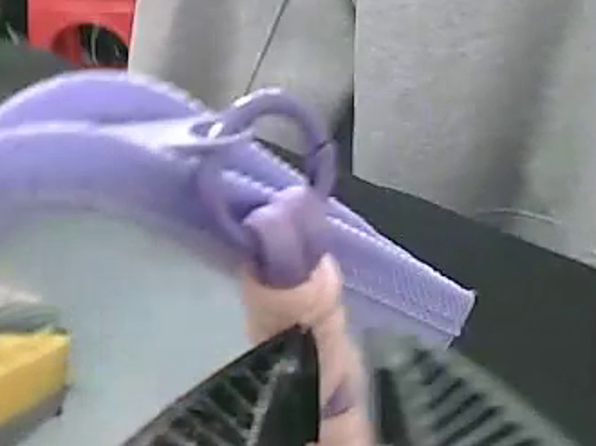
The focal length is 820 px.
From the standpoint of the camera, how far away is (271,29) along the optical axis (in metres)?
0.630

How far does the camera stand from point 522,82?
1.853 feet

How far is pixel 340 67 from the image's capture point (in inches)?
24.63

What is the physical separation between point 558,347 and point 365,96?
0.273 metres

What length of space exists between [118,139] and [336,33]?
0.520 meters

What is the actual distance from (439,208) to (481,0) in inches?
5.94

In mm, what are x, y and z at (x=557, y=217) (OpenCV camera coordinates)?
(193, -4, 594)

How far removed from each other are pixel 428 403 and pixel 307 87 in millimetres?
546

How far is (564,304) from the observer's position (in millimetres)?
430

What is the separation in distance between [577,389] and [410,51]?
0.286 metres

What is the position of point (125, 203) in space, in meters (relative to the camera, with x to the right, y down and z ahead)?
(-0.024, -0.003, 0.119)

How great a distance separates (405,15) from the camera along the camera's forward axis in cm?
56.9

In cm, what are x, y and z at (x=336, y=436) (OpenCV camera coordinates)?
(0.7, 3.6, 13.7)

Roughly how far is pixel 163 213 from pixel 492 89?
485 millimetres

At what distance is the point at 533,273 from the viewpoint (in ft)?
1.481

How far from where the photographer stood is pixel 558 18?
53.3 cm

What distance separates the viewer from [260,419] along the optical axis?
4.25 inches

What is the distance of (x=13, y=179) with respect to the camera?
0.391ft
